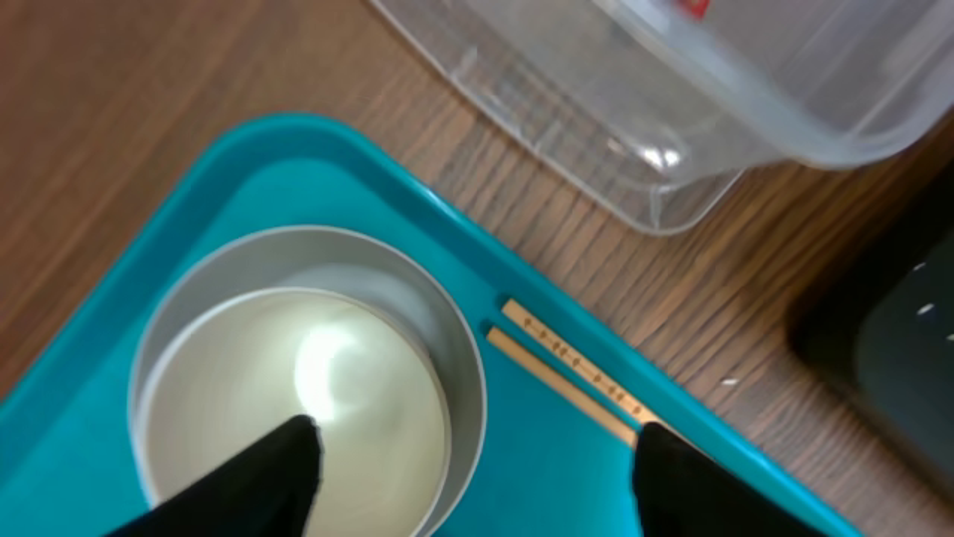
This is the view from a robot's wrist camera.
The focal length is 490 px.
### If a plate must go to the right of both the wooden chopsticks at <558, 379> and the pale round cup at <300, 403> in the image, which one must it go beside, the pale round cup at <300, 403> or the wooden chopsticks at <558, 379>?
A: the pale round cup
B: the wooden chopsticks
B

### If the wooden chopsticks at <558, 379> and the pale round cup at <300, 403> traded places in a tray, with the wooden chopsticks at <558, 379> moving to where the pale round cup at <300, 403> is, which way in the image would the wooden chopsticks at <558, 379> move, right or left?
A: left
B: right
A

